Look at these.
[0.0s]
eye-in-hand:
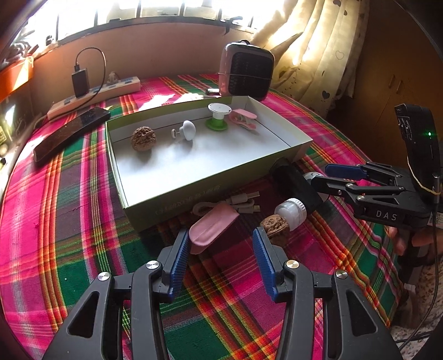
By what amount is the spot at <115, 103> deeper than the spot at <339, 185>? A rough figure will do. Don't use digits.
Thirteen centimetres.
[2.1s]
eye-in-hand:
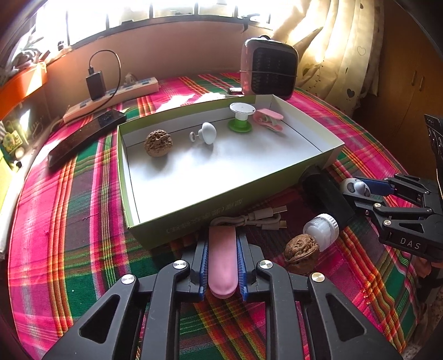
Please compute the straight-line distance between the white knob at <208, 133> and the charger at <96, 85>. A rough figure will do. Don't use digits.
Thirty-four centimetres.
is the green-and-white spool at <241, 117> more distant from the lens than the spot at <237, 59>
Nope.
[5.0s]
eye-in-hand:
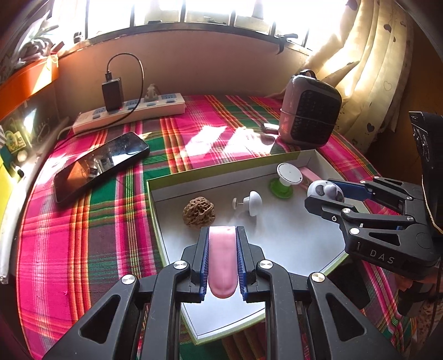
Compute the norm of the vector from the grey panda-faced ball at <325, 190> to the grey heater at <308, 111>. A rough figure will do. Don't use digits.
Sixteen centimetres.
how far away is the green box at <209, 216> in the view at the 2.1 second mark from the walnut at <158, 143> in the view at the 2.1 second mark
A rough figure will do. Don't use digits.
Ten centimetres.
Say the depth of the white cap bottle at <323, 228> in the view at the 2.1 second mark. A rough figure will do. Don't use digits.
Eleven centimetres.
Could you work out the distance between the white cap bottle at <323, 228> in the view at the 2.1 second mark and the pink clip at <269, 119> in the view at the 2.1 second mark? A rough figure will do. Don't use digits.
Seventeen centimetres.
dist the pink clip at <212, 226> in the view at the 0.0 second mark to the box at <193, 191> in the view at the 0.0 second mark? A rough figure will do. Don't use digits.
Three centimetres.
